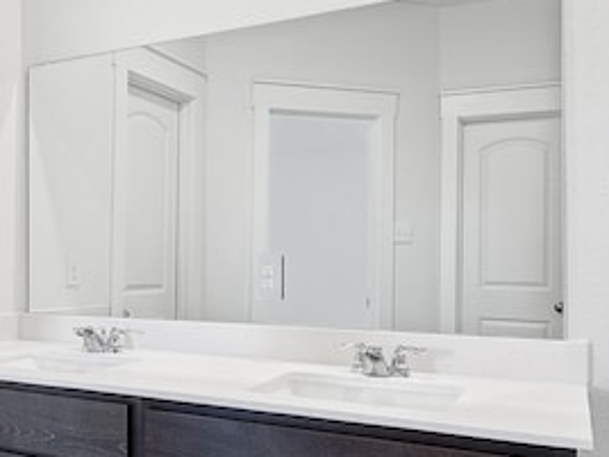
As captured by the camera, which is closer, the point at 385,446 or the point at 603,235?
the point at 385,446

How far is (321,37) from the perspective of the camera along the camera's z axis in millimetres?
2124

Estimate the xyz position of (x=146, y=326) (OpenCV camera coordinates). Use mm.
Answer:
(-517, 319, 2286)

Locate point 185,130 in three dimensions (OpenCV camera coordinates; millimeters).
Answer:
(-384, -309, 2271)

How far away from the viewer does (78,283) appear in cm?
240

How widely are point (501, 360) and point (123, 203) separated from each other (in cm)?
125

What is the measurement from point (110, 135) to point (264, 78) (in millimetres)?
574

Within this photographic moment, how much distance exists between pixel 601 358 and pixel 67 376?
130cm

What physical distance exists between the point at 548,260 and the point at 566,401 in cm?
39

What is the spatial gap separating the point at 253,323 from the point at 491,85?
0.92m

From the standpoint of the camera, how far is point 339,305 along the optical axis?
206 centimetres

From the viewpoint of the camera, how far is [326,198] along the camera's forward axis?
2.11 meters

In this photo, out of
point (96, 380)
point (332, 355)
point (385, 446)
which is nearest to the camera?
point (385, 446)

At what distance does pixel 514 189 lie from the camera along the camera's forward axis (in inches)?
75.8

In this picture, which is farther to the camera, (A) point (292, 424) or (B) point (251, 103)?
(B) point (251, 103)

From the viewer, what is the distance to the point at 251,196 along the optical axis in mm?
2179

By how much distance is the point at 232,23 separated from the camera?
2222 mm

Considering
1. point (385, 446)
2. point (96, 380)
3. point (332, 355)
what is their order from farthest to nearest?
point (332, 355), point (96, 380), point (385, 446)

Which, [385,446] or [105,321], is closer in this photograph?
[385,446]

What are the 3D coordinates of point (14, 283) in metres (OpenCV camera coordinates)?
(-1.05, 0.20, 2.49)

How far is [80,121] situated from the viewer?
2.43 m

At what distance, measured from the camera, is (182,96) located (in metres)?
2.27

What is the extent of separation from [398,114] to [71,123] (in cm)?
114
